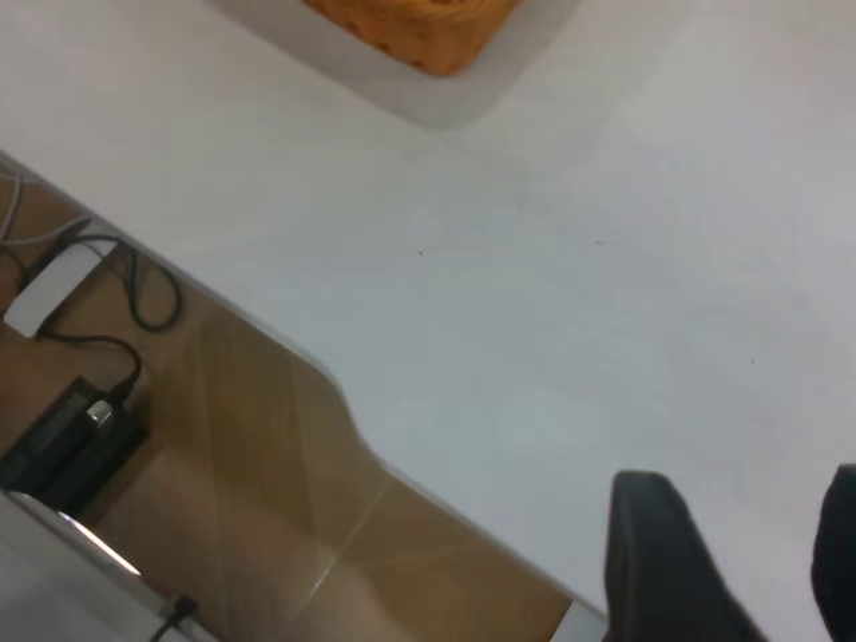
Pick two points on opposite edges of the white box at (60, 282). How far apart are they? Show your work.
Physical span ≈ 6.2 cm
Edges: (44, 268), (71, 292)
Span in the image = √((71 - 44)² + (292 - 268)²) = 36 px
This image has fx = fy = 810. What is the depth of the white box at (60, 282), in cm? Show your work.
Depth = focal length · physical span / span in the image = 810 · 6.2 / 36 = 139.5 cm
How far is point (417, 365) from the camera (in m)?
0.437
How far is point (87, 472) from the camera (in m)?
1.228
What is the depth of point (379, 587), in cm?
121.8
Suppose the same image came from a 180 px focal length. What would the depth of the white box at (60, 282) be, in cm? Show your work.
Depth = focal length · physical span / span in the image = 180 · 6.2 / 36 = 31.0 cm
